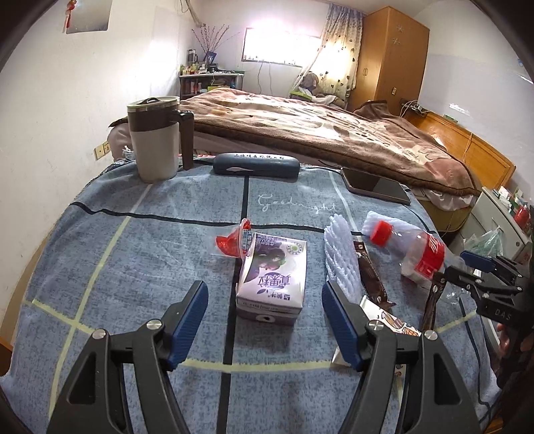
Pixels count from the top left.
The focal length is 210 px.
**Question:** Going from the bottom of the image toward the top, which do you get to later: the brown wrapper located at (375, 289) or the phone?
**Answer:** The phone.

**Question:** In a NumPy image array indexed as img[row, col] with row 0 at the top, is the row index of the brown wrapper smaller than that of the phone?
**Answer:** No.

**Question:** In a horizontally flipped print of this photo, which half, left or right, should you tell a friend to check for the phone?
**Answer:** Left.

